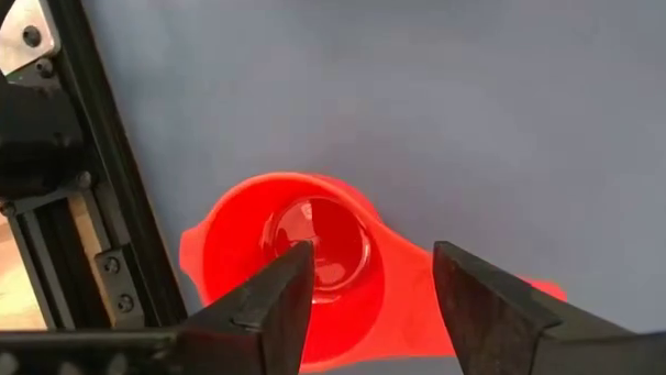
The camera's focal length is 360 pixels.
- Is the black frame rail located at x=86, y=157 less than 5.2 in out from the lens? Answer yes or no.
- No.
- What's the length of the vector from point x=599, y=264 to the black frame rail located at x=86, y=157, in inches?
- 9.6 in.
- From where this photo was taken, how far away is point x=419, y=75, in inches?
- 6.2 in.
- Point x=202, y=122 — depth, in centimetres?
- 18.4 cm.
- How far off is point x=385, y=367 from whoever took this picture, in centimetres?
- 17.8 cm.
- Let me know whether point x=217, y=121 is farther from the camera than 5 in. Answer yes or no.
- Yes.
